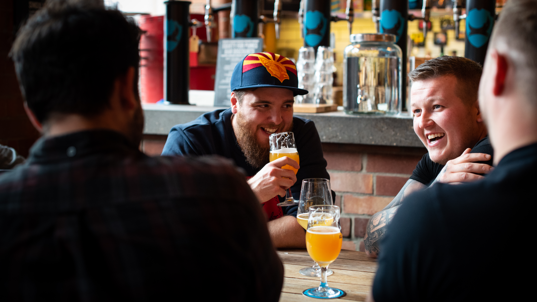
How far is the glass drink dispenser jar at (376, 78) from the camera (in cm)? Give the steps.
Endpoints: (372, 33), (372, 113)
Physical span ~ 38.2 cm
Apparent span = 113 - 33 = 80 px
Focal length ~ 470 px
Depth = focal length * physical span / apparent span = 470 * 38.2 / 80 = 224.4 cm
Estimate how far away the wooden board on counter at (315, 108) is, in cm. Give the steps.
Endpoints: (293, 108), (336, 108)
Physical span ~ 21.3 cm
Apparent span = 336 - 293 = 43 px
Depth = focal length * physical span / apparent span = 470 * 21.3 / 43 = 232.8 cm
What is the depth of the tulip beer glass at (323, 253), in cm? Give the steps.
Endpoints: (324, 205), (324, 298)
Physical span ~ 21.8 cm
Apparent span = 298 - 205 = 93 px
Depth = focal length * physical span / apparent span = 470 * 21.8 / 93 = 110.2 cm
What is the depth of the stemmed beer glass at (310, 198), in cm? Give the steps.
Endpoints: (320, 178), (304, 275)
Physical span ~ 26.2 cm
Apparent span = sqrt((320 - 304)**2 + (275 - 178)**2) = 98 px
Depth = focal length * physical span / apparent span = 470 * 26.2 / 98 = 125.7 cm
